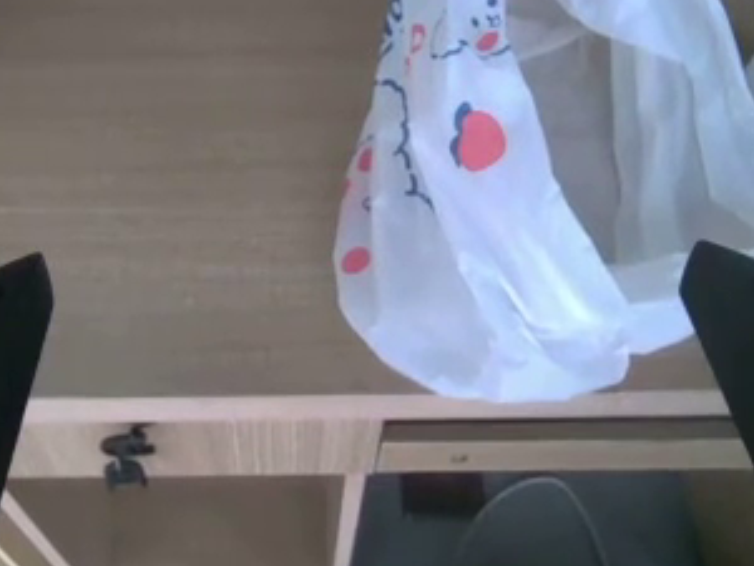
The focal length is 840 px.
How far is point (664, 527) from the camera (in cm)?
114.0
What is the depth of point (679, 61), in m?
0.500
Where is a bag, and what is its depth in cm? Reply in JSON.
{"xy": [488, 172], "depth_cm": 36.8}
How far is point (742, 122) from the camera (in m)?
0.490
